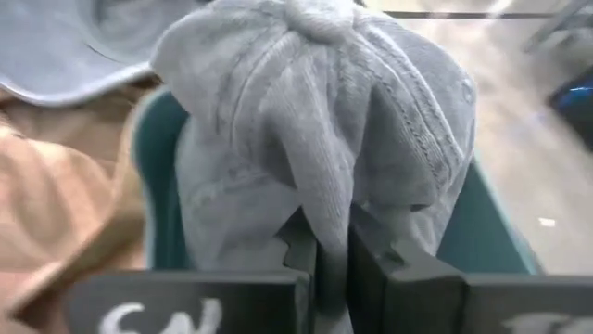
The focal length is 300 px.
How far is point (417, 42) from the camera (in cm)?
10.0
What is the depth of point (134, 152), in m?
0.15
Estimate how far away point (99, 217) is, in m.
0.21
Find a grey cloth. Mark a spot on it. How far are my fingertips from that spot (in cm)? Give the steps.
Where the fingertips would meet: pixel (324, 216), depth ≈ 10.9 cm
Grey cloth: pixel (328, 102), depth ≈ 8.7 cm
Ahead = object depth - fingertip depth = 8.7 - 10.9 = -2.2 cm
Right of the fingertips ≈ -0.1 cm
Down from the fingertips ≈ -3.6 cm
Straight-line distance = √(ahead² + right² + down²) = √((-2.2)² + (-0.1)² + (-3.6)²) = 4.2 cm
